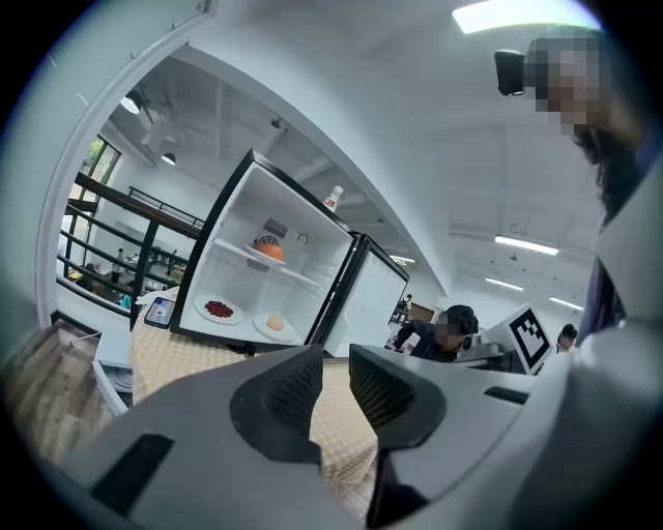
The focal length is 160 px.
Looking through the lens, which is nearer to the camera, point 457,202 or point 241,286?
point 241,286

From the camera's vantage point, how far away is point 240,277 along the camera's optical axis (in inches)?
20.90

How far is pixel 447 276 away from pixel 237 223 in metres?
5.308

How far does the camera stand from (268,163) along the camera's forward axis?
0.313 m

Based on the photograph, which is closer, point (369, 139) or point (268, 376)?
point (268, 376)

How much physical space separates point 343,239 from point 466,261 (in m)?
5.749

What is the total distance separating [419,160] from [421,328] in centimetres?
257.0

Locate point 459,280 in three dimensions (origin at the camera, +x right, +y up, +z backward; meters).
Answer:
(4.502, -0.468, -4.703)

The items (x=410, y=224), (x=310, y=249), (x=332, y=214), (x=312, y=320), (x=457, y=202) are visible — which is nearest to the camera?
(x=332, y=214)

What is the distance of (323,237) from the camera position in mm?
603

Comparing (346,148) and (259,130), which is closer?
(346,148)

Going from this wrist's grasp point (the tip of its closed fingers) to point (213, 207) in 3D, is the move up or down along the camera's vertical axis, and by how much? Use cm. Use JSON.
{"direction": "up", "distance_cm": 17.9}

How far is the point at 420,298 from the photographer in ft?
17.228

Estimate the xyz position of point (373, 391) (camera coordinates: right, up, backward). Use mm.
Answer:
(24, -76, -79)

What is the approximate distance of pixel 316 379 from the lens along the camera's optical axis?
99 millimetres

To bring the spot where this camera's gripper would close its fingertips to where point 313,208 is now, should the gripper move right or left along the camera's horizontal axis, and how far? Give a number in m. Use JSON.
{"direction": "left", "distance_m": 0.064}

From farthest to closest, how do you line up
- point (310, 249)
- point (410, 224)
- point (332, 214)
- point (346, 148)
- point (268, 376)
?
point (410, 224), point (346, 148), point (310, 249), point (332, 214), point (268, 376)

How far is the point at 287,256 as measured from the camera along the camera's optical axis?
624mm

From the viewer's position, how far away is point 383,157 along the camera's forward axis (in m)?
1.629

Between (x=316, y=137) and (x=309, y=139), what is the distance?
0.088m

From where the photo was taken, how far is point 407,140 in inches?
72.48

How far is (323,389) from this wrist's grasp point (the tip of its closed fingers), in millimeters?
418

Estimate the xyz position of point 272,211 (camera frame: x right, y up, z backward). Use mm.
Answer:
(-223, 205, -540)

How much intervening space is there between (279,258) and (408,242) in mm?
2655

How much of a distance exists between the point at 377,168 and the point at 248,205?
5.428 feet

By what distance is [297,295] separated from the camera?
62.0 cm

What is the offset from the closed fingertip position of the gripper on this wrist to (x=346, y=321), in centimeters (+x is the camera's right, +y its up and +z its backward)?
(3.5, -12.4, -38.2)
